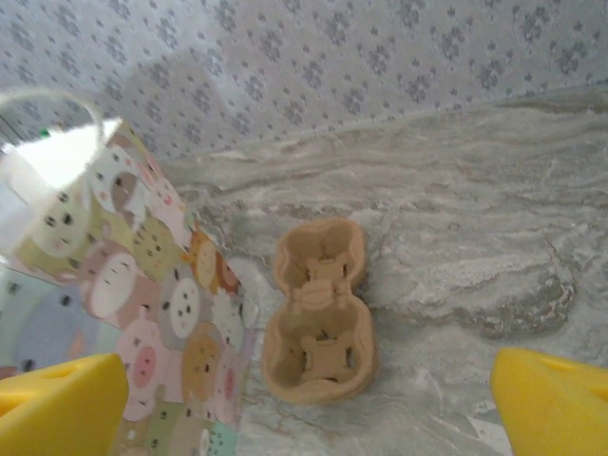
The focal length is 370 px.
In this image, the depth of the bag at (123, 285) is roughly 24.5 cm.
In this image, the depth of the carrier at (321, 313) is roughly 37.5 cm.
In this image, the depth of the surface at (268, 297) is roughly 46.6 cm.
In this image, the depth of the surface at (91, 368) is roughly 8.1 cm.
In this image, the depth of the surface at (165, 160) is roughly 84.3 cm.
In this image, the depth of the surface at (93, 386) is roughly 8.1 cm.
